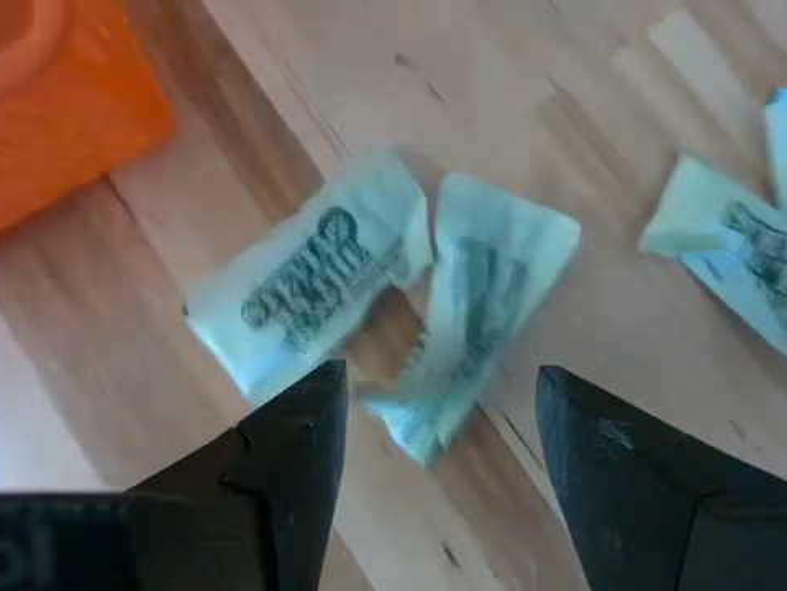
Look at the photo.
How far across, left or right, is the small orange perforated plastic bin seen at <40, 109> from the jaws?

left 3.0 in

